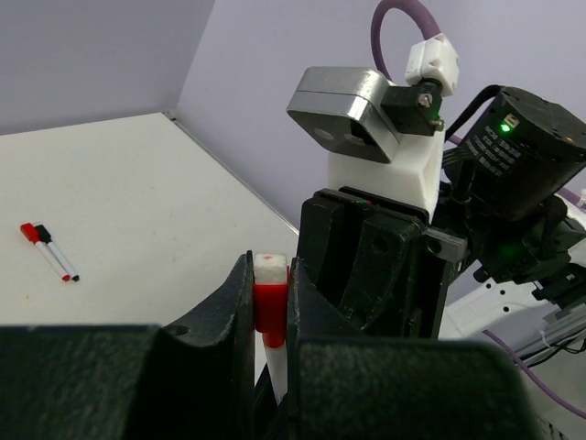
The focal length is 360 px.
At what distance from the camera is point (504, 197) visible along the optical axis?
19.4 centimetres

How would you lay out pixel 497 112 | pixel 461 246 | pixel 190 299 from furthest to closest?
pixel 190 299 → pixel 497 112 → pixel 461 246

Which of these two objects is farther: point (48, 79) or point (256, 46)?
point (256, 46)

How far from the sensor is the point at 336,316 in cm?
8.6

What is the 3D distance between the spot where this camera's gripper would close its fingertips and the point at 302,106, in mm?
68

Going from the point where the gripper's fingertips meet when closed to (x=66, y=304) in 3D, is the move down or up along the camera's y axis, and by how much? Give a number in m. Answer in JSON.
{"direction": "down", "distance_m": 0.093}

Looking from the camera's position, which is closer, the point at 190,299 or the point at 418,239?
the point at 418,239

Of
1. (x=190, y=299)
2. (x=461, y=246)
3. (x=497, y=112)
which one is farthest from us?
(x=190, y=299)

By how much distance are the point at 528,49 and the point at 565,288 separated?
15.90 inches

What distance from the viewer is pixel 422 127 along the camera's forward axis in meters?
0.14

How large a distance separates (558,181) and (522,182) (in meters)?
0.02

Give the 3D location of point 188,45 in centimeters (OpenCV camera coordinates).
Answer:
(-24.3, -41.4, 83.3)

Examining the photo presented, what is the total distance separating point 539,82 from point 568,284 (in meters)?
0.36

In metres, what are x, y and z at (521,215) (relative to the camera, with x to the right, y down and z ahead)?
(0.130, -0.004, 0.201)

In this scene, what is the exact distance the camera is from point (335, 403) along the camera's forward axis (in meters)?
0.03

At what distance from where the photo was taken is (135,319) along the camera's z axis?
514mm

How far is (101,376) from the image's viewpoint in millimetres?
31

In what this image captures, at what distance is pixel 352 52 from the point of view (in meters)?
0.71

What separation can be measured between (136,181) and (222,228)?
0.19 metres

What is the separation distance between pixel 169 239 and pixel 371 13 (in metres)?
0.57

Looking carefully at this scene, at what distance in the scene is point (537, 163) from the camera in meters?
0.18

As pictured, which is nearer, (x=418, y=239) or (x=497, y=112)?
(x=418, y=239)

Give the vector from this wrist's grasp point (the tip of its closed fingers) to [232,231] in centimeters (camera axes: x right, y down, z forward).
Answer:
(-11.8, 0.1, 59.6)

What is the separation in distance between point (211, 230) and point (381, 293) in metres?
0.60

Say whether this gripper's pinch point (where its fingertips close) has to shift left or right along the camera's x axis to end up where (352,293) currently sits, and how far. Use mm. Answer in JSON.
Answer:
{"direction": "right", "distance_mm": 33}

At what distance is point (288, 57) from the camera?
2.539 feet

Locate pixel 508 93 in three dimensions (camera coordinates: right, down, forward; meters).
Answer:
(0.114, -0.068, 0.187)
